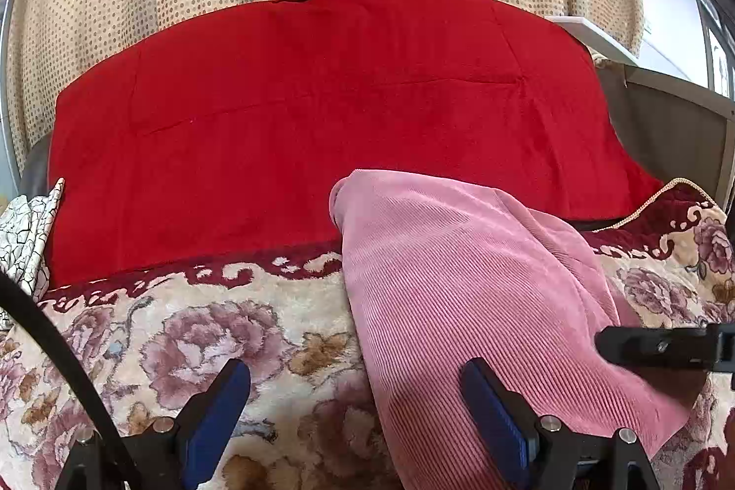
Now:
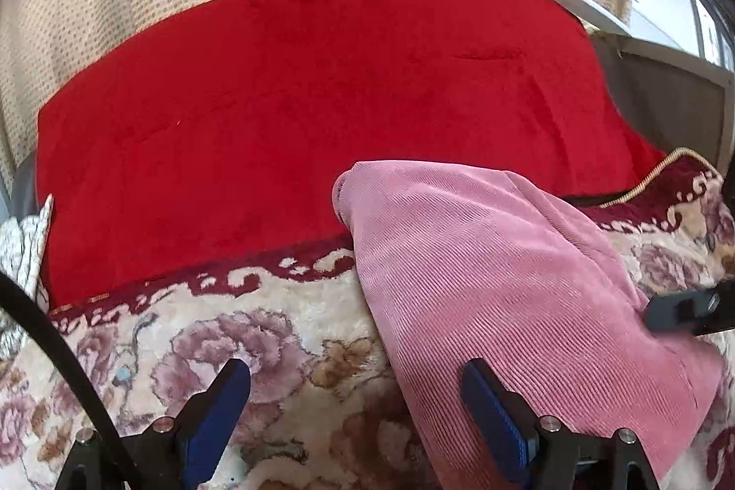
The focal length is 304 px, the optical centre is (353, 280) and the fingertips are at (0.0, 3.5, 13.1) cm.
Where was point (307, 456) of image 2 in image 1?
[276, 436]
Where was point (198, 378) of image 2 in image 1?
[185, 357]
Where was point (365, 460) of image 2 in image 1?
[330, 444]
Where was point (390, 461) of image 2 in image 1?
[353, 447]
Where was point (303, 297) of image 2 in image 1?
[290, 293]
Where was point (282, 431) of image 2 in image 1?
[256, 412]
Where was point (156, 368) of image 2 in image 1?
[146, 345]
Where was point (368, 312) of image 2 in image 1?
[349, 310]
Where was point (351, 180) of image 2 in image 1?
[348, 185]
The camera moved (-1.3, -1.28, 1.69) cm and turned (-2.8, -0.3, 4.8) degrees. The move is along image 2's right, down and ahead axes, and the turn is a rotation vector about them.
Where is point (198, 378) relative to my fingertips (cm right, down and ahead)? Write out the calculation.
Match in image 1: (185, 357)
Lens distortion: significant, but it mostly cancels in the depth
Corrected for the turn = (185, 357) rotated by (2.8, 0.3, -4.8) degrees = (195, 355)
Parallax in y = 355 − 378 = -23 px
Pixels from centre = 355 − 280 = 75 px
Depth = (focal length × move down − pixels from centre × move ahead) ÷ parallax = (304 × (-1.28) − 75 × 1.69) ÷ (-23) = (-389.12 − 126.75) ÷ (-23) = -515.87 ÷ (-23) = 22.4 cm
Right of the camera ≈ -13.1 cm
Down from the camera ≈ 8.3 cm
Offset = (right, down, depth) − fingertips = (-13.1, 8.3, 22.4) − (0.0, 3.5, 13.1) = (-13.1, 4.8, 9.3) cm
Between the fingers? no
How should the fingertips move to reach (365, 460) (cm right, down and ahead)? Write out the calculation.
Match in image 1: (330, 444)
Lens distortion: too large to triangulate
Depth by eye ≈ 16.3 cm
Right of the camera ≈ 0.7 cm
Down from the camera ≈ 11.1 cm
Offset = (right, down, depth) − fingertips = (0.7, 11.1, 16.3) − (0.0, 3.5, 13.1) = (0.7, 7.6, 3.2) cm
Between the fingers? no
